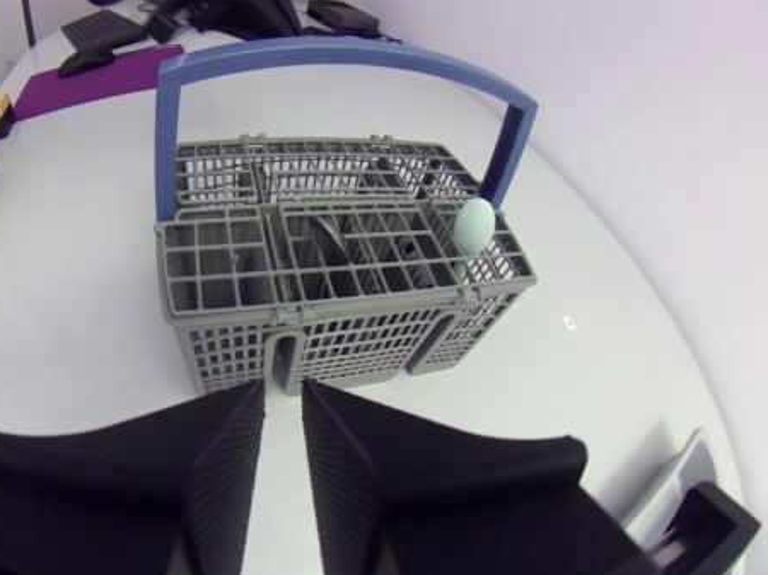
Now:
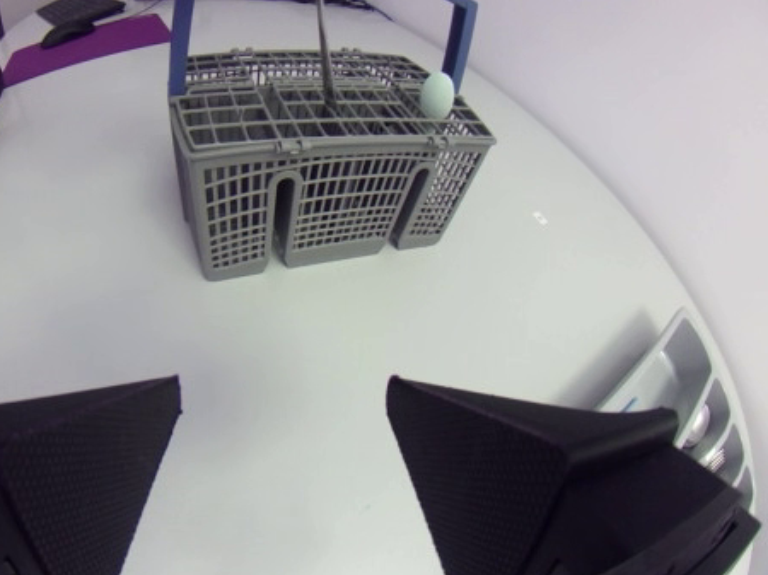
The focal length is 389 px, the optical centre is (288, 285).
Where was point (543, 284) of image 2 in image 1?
[561, 406]
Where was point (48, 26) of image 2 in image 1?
[70, 49]
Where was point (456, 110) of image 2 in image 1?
[496, 235]
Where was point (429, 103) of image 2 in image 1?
[464, 237]
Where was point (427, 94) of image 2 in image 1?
[463, 227]
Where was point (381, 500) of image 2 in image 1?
out of view
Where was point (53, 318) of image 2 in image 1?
[44, 423]
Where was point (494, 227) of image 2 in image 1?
[518, 339]
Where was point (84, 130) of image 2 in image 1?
[88, 192]
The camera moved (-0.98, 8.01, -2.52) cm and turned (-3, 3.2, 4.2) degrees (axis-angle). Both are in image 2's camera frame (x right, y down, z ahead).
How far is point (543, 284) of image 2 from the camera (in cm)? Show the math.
Same point in image 1: (561, 406)
Lens distortion: too large to triangulate
Depth ≈ 32.6 cm
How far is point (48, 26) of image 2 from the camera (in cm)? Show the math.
Same point in image 1: (70, 49)
Lens distortion: too large to triangulate
Depth ≈ 70.3 cm
